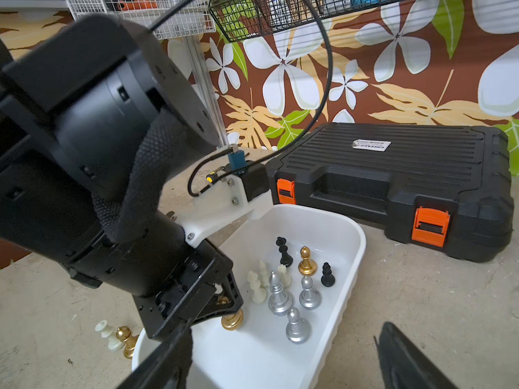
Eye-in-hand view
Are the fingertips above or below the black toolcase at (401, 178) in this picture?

Below

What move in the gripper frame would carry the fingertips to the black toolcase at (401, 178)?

Right 16.2 centimeters / down 2.7 centimeters / forward 24.4 centimeters

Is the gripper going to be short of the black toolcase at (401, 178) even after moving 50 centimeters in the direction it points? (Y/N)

N

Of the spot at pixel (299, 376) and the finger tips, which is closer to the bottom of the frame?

The spot at pixel (299, 376)

